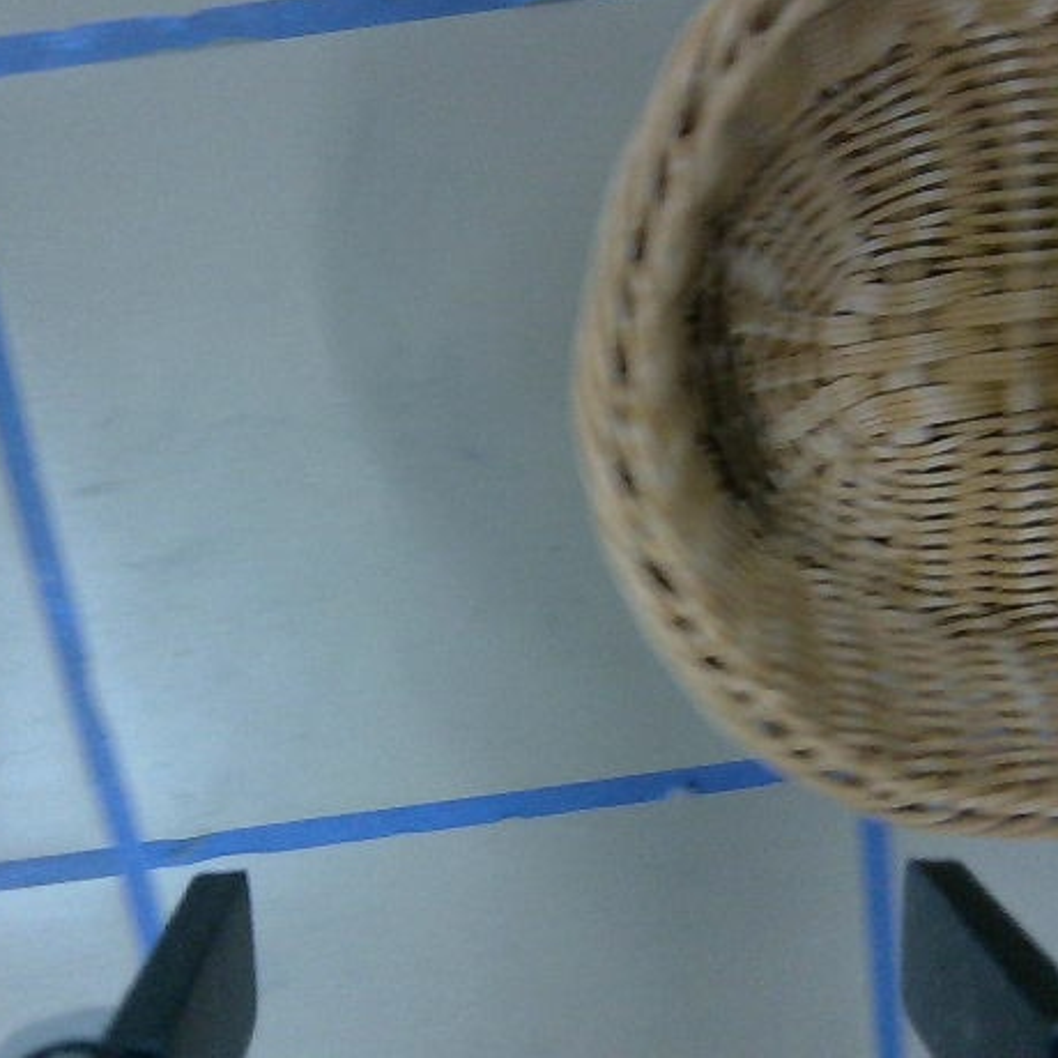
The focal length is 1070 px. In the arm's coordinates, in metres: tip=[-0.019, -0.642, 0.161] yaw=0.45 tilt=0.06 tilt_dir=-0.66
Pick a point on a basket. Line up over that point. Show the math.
Basket: at (898, 166)
Where the gripper would land: (518, 609)
Offset right in the image ≈ 0.103 m
Offset up in the image ≈ 0.124 m
Image right, in the arm's axes = (cos(yaw), sin(yaw)) = (cos(0.45), sin(0.45)) = (0.900, 0.435)
Image up, in the arm's axes = (-sin(yaw), cos(yaw)) = (-0.435, 0.900)
Move = offset right × image right + offset up × image up = 0.103 × (0.900, 0.435) + 0.124 × (-0.435, 0.900) = (0.039, 0.156) m
Goal = tip + move = (-0.019, -0.642) + (0.039, 0.156) = (0.020, -0.486) m
Length of the move = √(0.039² + 0.156²) = 0.161 m
Lined up before moving (within 0.02 m)? 0.161 ≥ 0.02, so no
